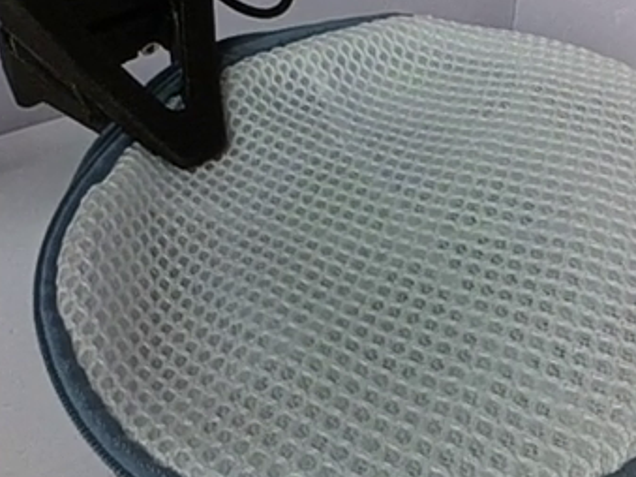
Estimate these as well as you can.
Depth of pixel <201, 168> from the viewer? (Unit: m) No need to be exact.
I'd estimate 0.17 meters.
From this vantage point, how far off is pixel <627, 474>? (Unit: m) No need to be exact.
About 0.09 meters from the camera.
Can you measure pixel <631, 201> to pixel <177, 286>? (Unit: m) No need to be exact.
About 0.10 meters apart.
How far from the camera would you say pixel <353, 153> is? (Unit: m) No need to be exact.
It's about 0.17 meters away.
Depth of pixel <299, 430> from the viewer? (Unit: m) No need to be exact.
0.11 meters.
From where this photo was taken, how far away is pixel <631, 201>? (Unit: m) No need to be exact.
Roughly 0.13 meters.
